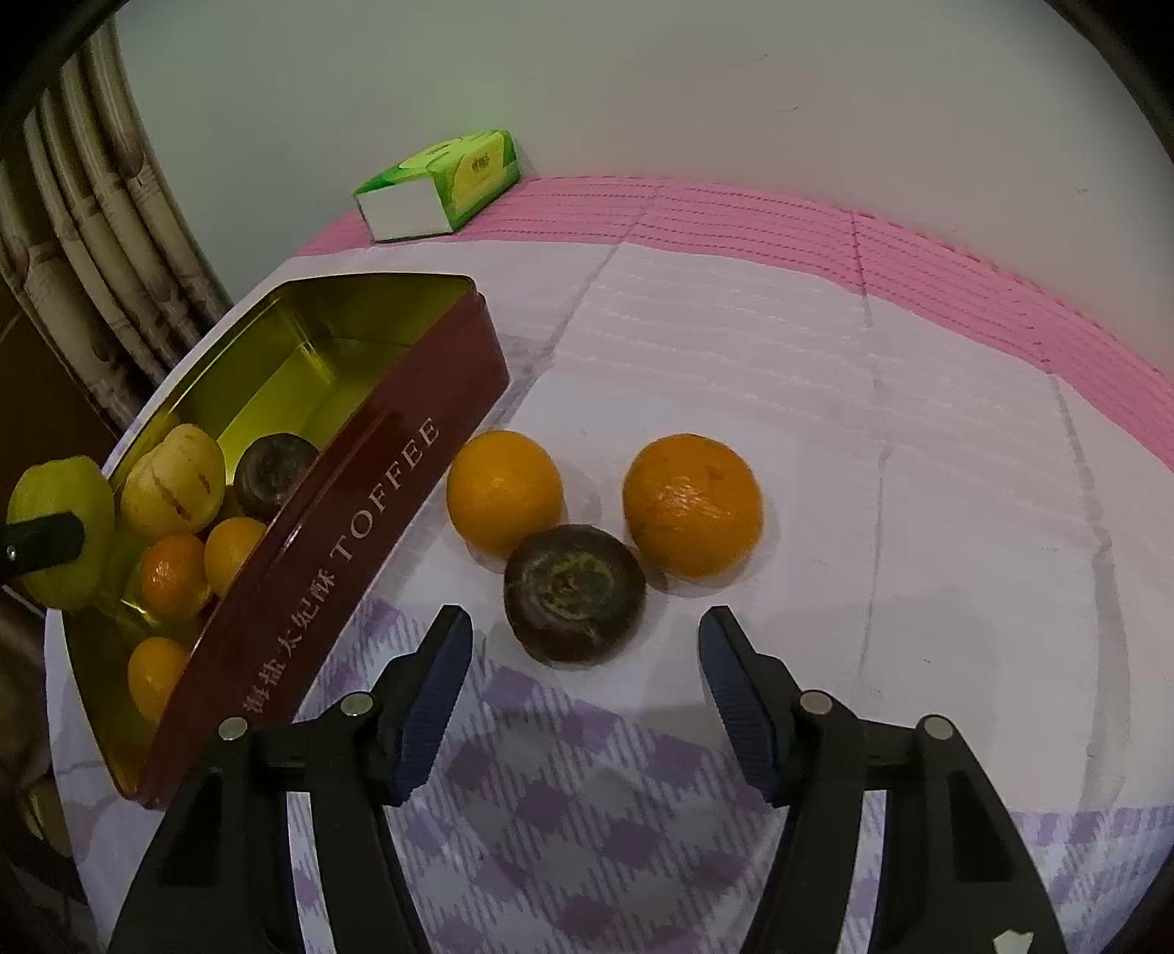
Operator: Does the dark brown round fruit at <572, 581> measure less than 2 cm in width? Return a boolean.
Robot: false
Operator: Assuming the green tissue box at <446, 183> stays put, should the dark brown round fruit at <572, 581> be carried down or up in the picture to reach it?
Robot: up
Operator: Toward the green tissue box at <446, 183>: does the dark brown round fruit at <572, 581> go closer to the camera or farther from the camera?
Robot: farther
